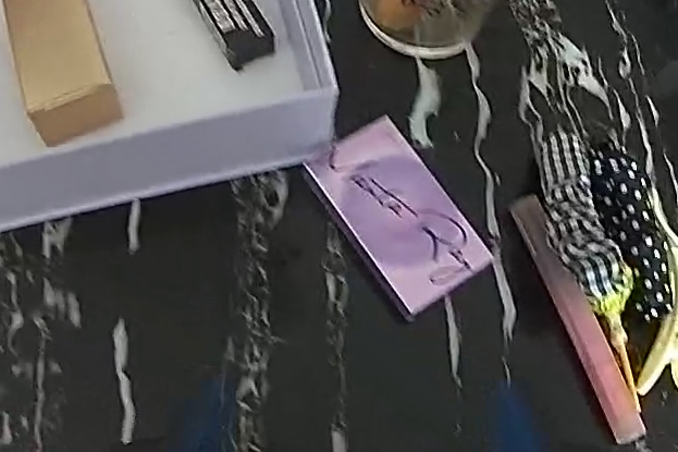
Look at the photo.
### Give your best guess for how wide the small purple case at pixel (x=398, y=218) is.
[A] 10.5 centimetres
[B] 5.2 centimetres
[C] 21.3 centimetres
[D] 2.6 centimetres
[B] 5.2 centimetres

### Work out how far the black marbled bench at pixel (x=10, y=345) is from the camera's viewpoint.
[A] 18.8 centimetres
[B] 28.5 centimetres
[B] 28.5 centimetres

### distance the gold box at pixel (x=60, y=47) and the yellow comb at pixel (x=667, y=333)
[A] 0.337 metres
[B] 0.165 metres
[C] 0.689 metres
[A] 0.337 metres

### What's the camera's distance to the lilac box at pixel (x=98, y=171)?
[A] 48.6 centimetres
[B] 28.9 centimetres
[B] 28.9 centimetres

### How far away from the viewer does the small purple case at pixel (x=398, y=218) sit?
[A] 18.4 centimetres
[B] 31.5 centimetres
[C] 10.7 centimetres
[B] 31.5 centimetres

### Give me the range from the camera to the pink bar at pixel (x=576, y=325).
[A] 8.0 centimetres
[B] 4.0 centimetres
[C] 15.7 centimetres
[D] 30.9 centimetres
[D] 30.9 centimetres

